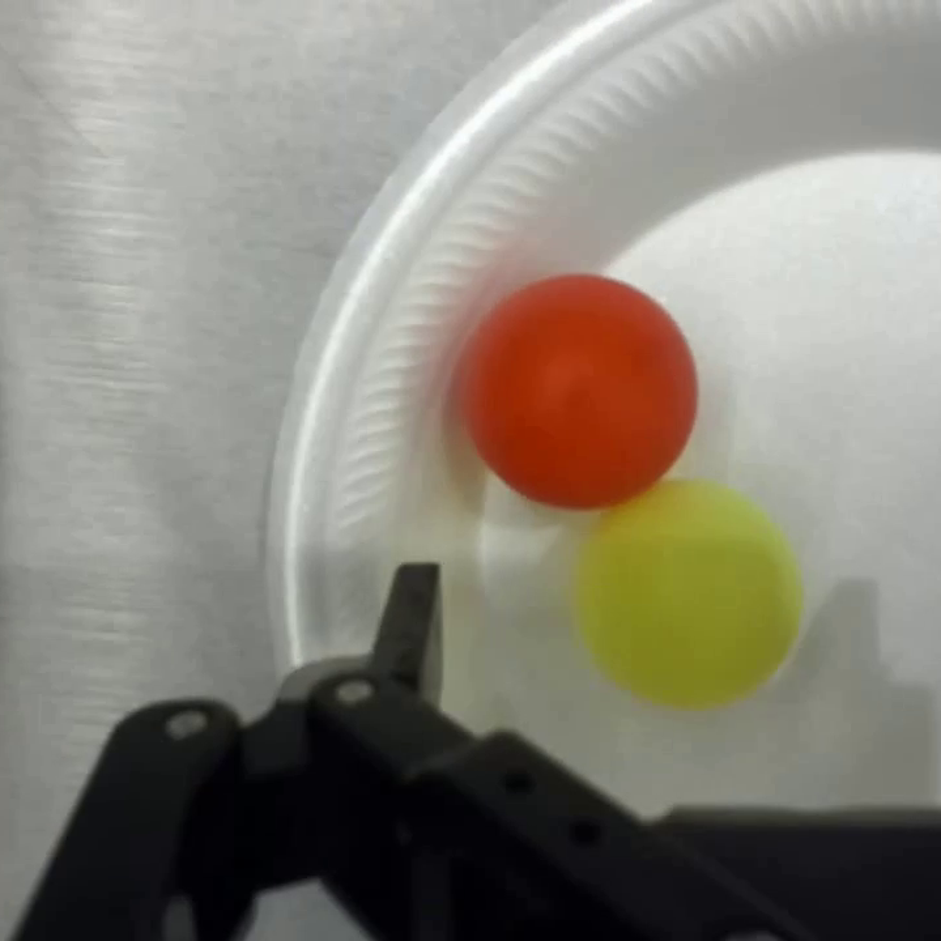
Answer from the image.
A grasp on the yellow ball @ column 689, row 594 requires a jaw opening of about 4.1 cm.
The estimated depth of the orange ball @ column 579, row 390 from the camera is 15.2 cm.
